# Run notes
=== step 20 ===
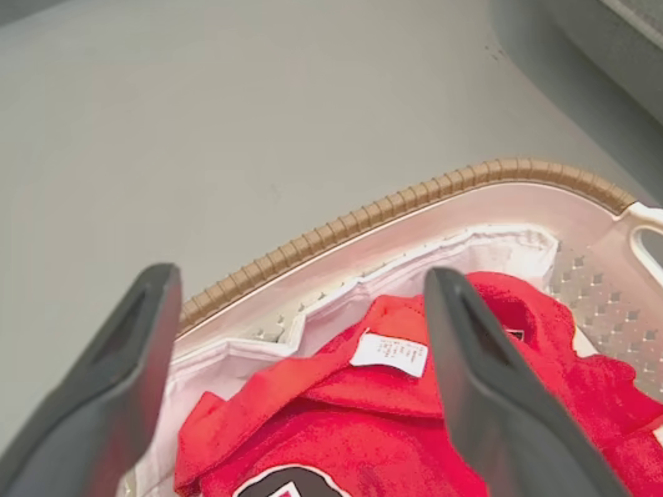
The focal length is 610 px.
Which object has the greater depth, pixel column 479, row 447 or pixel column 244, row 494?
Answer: pixel column 244, row 494
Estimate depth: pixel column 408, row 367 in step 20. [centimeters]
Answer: 26.8
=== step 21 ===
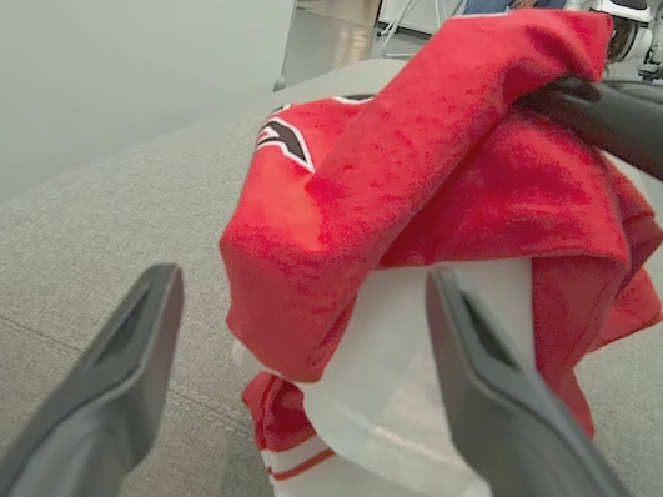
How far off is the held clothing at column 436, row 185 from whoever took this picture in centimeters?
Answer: 15.7
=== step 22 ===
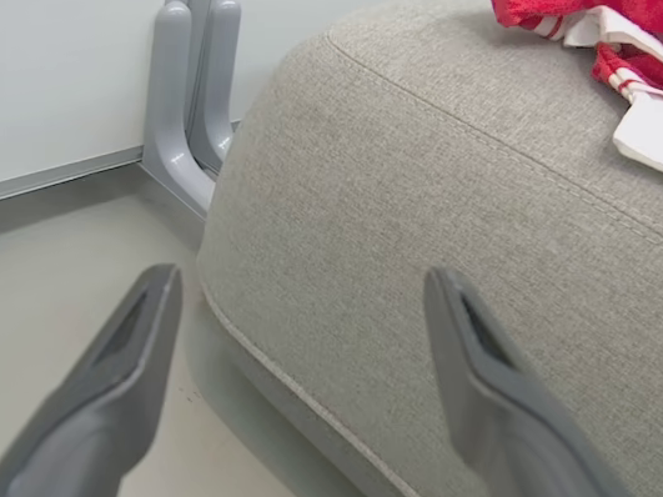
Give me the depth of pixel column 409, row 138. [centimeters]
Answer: 33.0
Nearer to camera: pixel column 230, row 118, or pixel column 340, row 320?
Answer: pixel column 340, row 320
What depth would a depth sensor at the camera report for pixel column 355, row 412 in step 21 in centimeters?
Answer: 18.0
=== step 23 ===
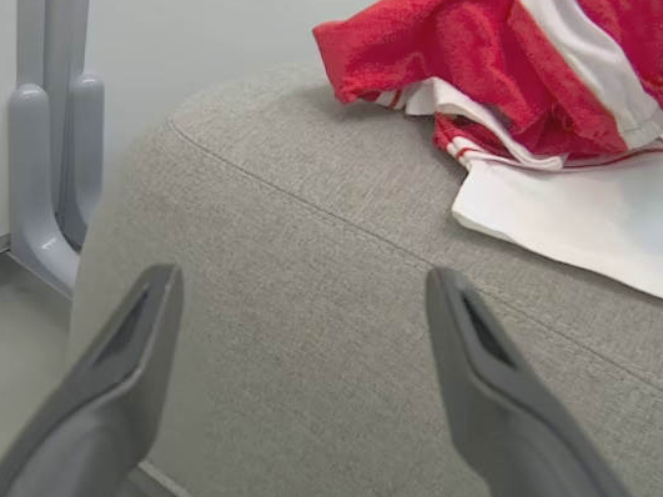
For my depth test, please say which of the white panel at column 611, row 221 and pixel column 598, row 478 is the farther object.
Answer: white panel at column 611, row 221
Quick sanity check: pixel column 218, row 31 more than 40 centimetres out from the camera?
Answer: Yes
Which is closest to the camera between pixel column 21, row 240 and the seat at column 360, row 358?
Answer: seat at column 360, row 358
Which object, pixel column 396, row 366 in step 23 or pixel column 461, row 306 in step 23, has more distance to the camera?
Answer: pixel column 396, row 366 in step 23
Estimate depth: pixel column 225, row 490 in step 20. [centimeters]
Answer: 24.7
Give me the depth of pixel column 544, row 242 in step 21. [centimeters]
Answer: 17.0
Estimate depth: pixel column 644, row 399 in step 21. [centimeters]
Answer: 34.9
